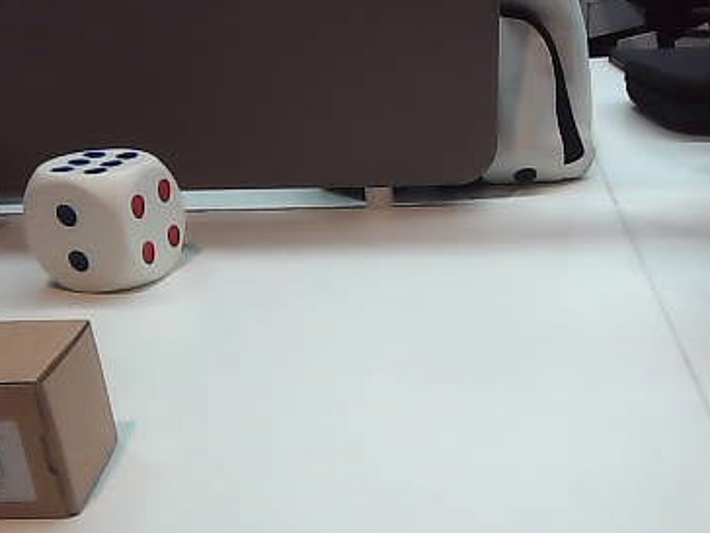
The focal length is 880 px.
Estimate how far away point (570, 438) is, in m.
0.428
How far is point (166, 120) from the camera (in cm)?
73.4
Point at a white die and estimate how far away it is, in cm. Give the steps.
Position in the image: (106, 217)
Endpoints: (104, 149), (104, 291)
Size in pixels = 291 - 149 = 142 px
True size ~ 10.2 cm
Distance from the camera = focal length * true size / size in pixels = 880 * 10.2 / 142 = 63.2 cm
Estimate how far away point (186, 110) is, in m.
0.729
